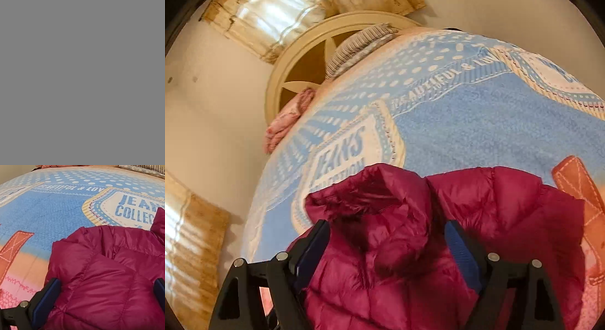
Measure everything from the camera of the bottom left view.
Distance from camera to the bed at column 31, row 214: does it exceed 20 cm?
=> yes
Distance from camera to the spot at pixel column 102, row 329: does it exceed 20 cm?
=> no
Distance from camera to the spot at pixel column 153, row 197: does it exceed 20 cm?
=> yes
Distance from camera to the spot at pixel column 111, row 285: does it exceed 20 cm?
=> no
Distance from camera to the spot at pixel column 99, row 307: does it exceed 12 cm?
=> no
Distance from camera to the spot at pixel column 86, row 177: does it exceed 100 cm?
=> no
